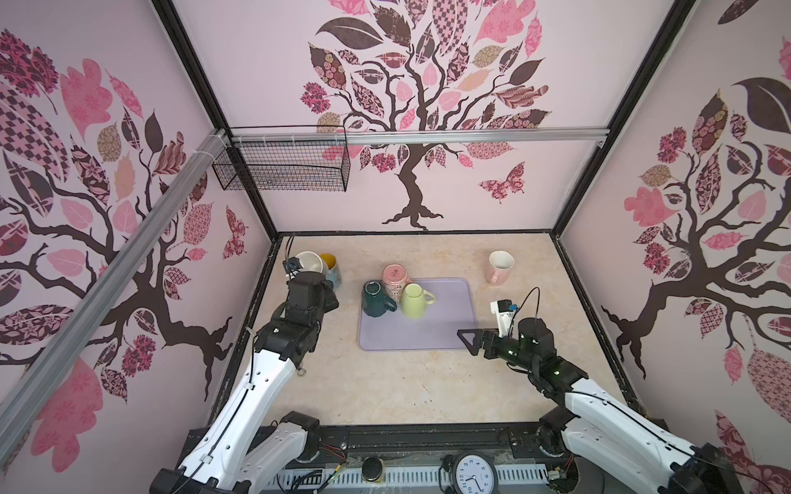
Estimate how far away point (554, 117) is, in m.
0.93
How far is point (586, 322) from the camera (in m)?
0.98
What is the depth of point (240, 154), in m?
0.97
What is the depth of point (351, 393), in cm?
84.7
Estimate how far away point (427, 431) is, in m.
0.79
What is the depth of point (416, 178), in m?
1.10
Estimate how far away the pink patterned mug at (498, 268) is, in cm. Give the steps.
Edges: (493, 285), (503, 250)
True span ≈ 12.8 cm
Span in pixels = √((503 − 493)² + (285 − 250)²) = 36 px
Focal length ≈ 300 px
Depth = focal length × true span / span in pixels = 300 × 12.8 / 36 = 106.7 cm
